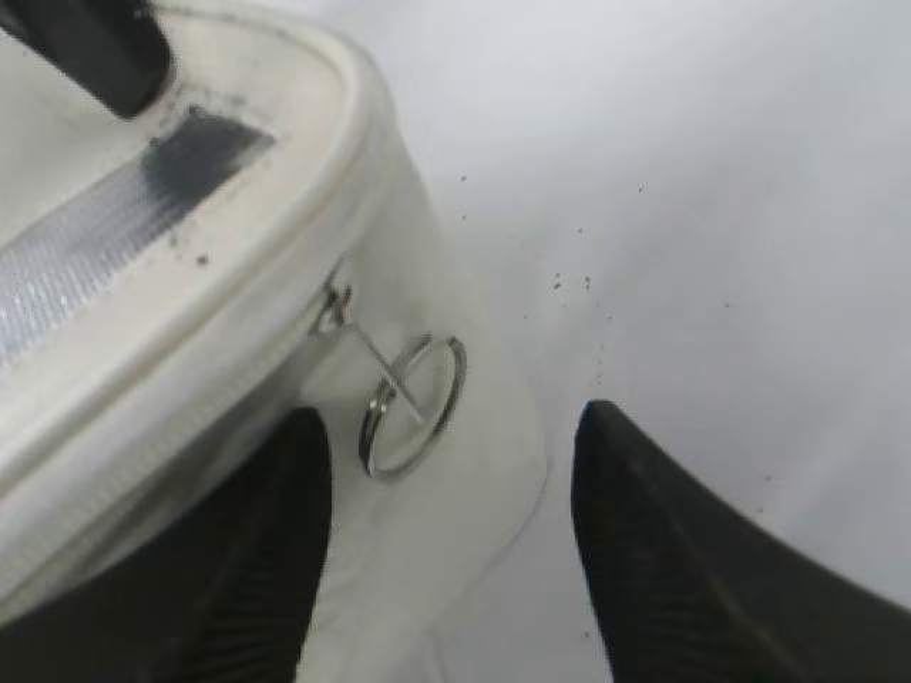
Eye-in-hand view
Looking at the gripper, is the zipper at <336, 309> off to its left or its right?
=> left
